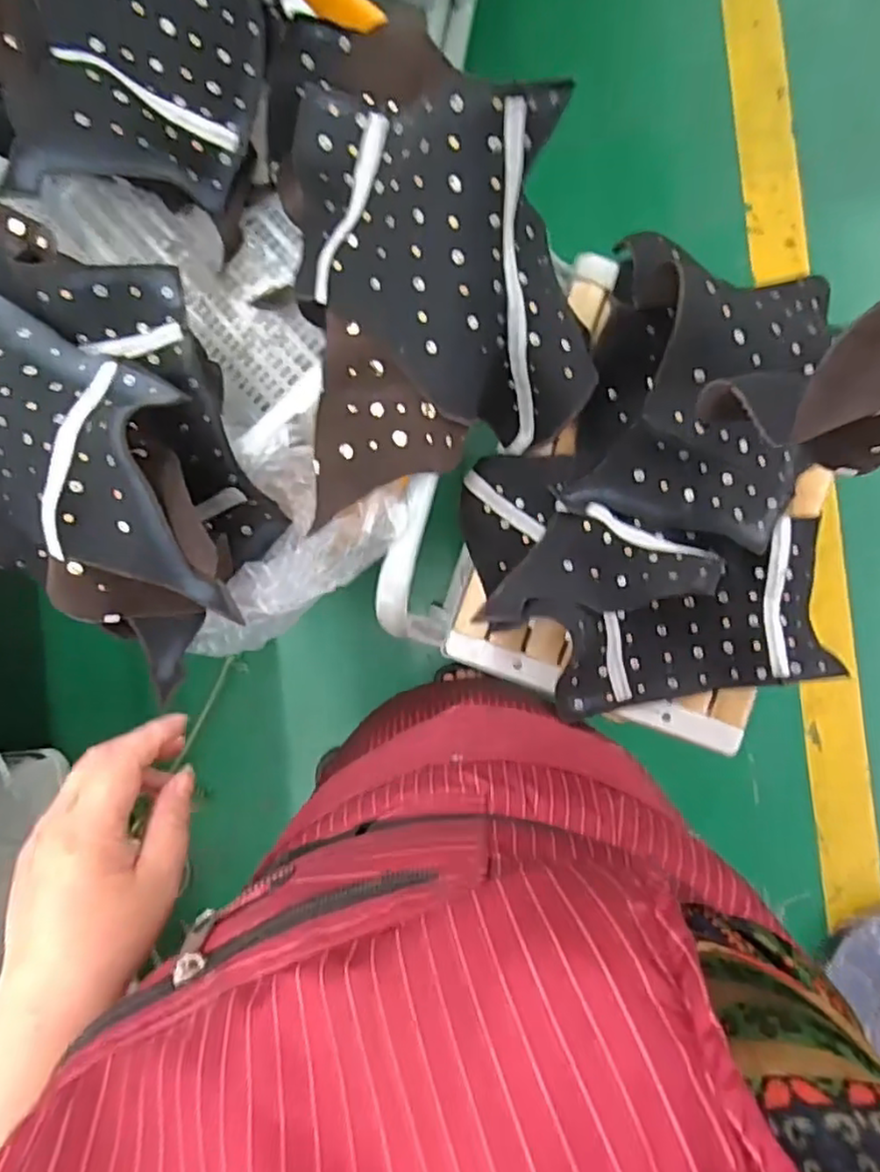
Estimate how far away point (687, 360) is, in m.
0.53
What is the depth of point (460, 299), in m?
0.46
